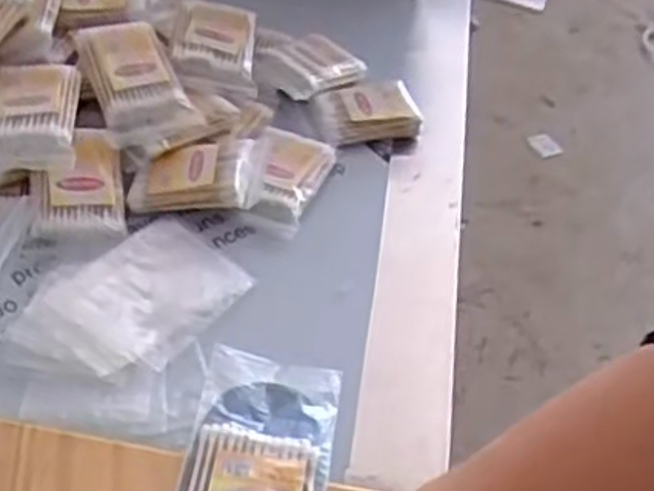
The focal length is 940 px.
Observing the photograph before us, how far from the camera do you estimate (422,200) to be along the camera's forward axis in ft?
2.120

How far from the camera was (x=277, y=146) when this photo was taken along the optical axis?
63.7cm

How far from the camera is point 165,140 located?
0.606m

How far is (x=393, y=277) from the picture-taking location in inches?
23.08

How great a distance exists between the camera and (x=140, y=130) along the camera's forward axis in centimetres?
60.0

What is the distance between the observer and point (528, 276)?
1268mm

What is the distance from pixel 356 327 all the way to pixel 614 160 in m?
1.009

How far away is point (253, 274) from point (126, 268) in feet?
0.250

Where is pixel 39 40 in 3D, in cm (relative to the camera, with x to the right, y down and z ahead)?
(-18.7, -13.3, 60.7)

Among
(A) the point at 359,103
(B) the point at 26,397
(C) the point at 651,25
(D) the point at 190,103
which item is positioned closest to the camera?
(B) the point at 26,397

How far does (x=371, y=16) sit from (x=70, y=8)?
1.130 ft

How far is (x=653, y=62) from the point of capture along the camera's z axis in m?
1.677

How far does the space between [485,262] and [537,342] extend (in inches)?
5.31

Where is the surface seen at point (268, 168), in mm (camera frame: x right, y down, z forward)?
(-39, -51, 623)

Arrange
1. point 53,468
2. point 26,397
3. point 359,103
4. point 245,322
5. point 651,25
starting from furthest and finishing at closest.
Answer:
point 651,25 → point 359,103 → point 245,322 → point 26,397 → point 53,468

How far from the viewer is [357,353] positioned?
1.849 ft

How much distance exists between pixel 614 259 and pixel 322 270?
83.6cm

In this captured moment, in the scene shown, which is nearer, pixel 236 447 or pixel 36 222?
pixel 236 447

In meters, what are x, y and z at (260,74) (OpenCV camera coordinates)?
(-0.047, -0.121, 0.674)

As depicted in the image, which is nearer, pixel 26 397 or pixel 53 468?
pixel 53 468

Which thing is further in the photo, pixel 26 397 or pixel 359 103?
pixel 359 103

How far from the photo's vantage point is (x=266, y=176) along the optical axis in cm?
61.6

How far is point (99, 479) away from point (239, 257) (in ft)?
0.684
